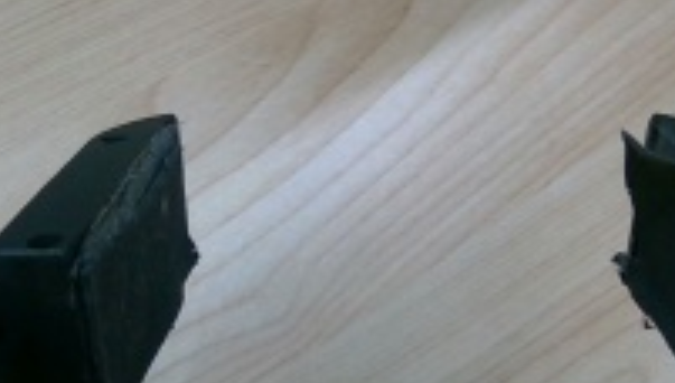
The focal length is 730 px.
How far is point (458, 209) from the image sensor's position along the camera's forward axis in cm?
18.0

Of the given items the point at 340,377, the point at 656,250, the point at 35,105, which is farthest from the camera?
the point at 35,105

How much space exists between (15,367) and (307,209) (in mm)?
108

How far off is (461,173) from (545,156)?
0.076ft

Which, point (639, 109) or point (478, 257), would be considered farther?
point (639, 109)

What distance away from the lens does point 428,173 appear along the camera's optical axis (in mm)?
185

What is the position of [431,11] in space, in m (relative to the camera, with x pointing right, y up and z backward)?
(0.028, 0.052, -0.211)

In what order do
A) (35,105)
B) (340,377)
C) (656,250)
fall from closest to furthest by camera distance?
(656,250), (340,377), (35,105)

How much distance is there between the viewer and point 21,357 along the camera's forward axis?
76 millimetres

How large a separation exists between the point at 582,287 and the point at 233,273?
0.082 metres

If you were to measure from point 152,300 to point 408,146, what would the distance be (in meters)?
0.109

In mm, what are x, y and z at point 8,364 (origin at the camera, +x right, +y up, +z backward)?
(-33, -17, -74)

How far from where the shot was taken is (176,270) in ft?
0.331

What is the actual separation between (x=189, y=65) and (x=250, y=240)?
5.6 cm

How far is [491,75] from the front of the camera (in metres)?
0.200

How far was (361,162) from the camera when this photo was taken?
0.186 meters

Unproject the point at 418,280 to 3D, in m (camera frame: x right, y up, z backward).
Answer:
(0.019, -0.021, -0.170)

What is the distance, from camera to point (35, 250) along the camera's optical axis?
73 millimetres

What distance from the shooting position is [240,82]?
199 millimetres

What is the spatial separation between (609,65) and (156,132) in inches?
5.80

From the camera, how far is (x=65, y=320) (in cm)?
7.4

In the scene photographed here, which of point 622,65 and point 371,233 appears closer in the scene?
point 371,233

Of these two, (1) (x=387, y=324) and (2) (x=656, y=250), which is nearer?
(2) (x=656, y=250)
